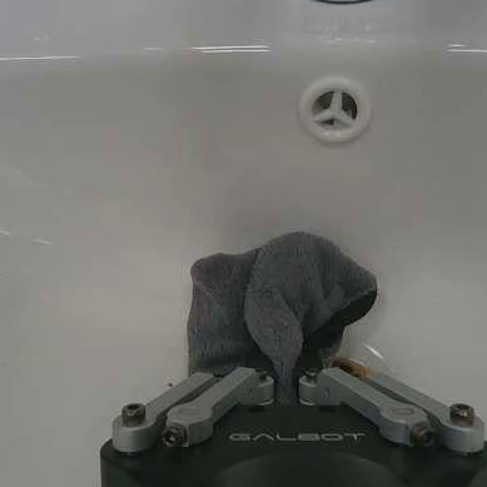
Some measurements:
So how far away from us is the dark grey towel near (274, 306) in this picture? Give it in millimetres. That's 187 mm.
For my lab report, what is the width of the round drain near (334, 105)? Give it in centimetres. Somewhere near 3 cm.
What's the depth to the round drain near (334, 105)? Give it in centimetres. I'd estimate 19 cm.
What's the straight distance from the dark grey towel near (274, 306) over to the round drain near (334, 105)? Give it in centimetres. It comes to 8 cm.
